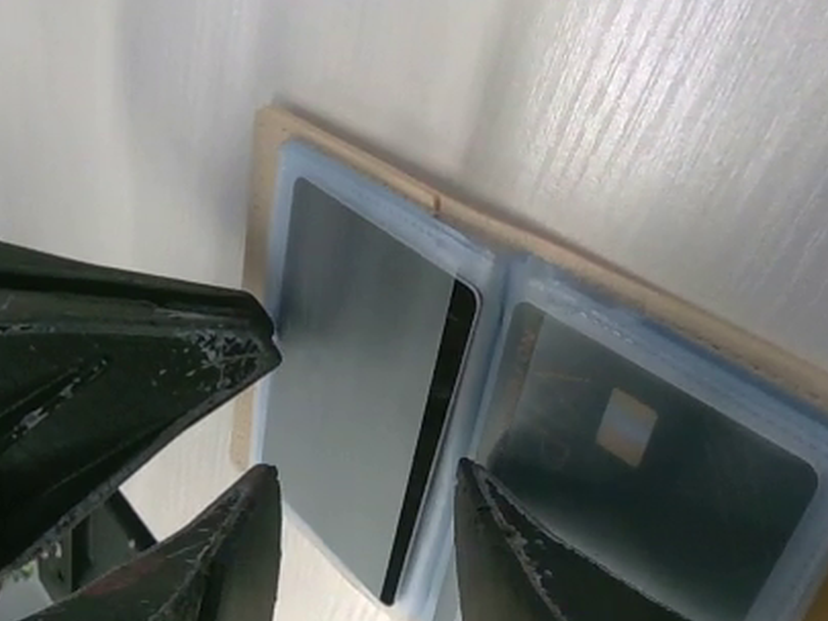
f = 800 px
In a 1x2 grid whose cells are indexed by decreasing x, which cell contains the chip at <626, 423>, column 1 or column 0?
[a] column 1
[b] column 0
b
If you read the photo like a line of Hebrew text, does the chip at <626, 423> come after or before the middle?
[a] after
[b] before
b
